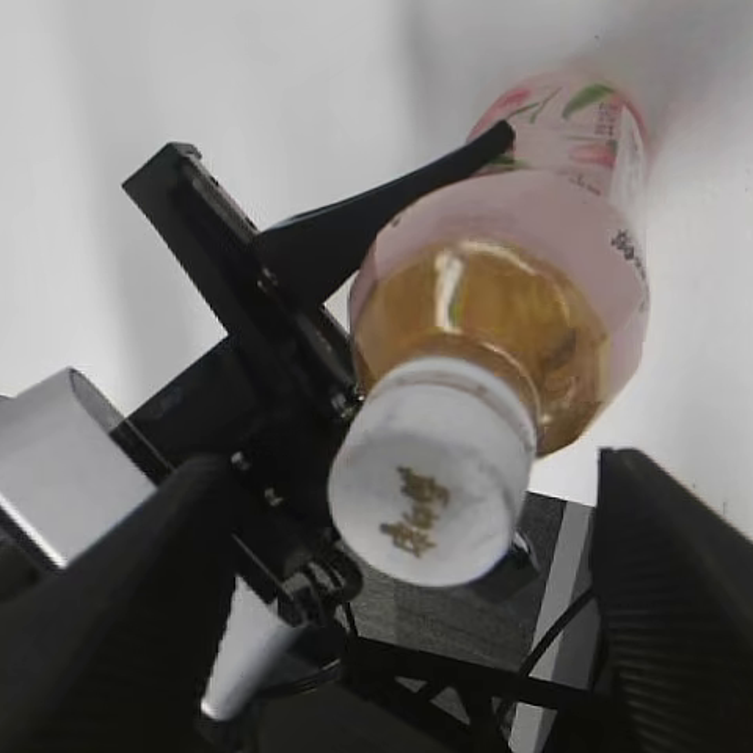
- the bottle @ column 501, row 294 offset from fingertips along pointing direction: 3.7 cm
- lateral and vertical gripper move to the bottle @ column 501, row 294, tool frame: right by 1.7 cm; up by 2.2 cm
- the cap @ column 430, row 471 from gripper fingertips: 0.7 cm
